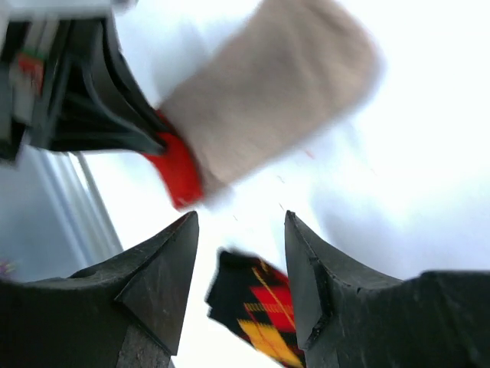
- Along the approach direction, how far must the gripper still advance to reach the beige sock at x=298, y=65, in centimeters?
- 9.0 cm
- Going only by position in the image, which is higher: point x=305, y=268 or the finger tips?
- the finger tips
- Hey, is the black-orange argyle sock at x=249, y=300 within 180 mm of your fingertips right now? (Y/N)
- Y
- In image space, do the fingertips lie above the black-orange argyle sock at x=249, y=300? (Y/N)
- Y
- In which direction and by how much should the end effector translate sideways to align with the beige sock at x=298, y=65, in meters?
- 0.033 m to the right
